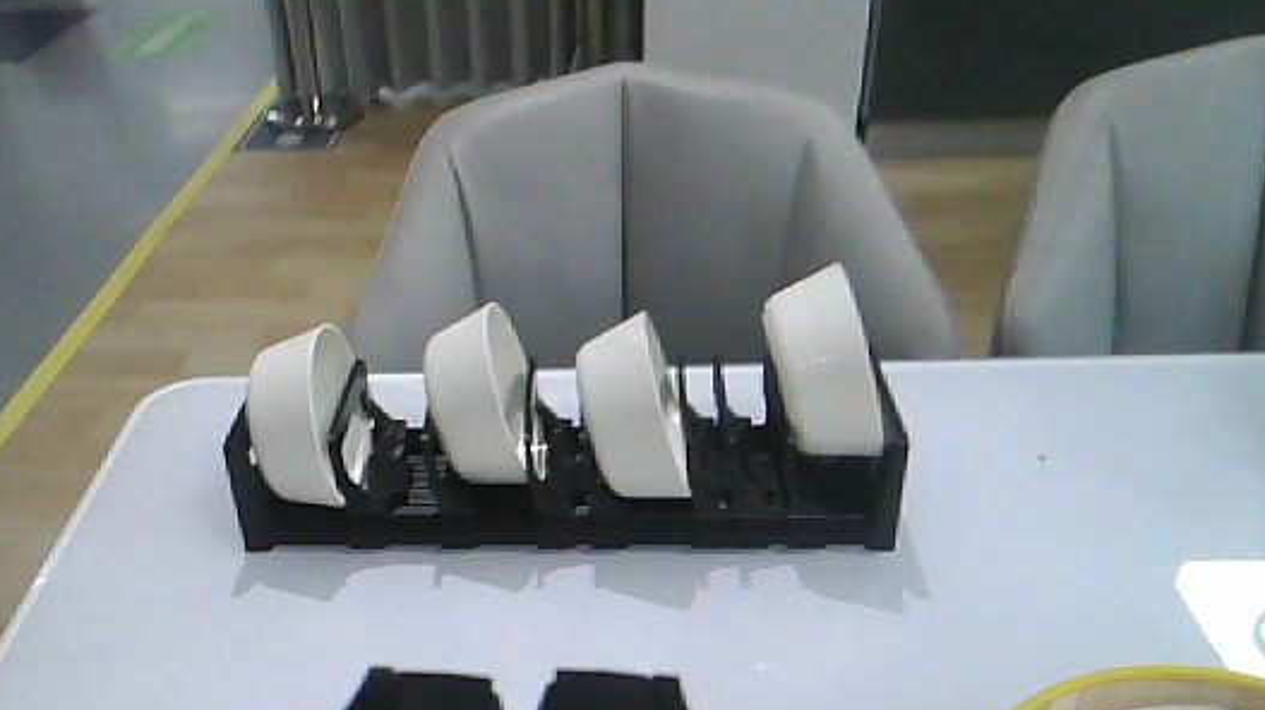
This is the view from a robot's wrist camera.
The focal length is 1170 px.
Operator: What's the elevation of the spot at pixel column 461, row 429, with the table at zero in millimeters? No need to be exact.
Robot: 80 mm.
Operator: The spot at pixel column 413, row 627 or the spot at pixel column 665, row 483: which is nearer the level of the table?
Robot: The spot at pixel column 413, row 627.
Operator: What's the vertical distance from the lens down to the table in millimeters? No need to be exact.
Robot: 454 mm.
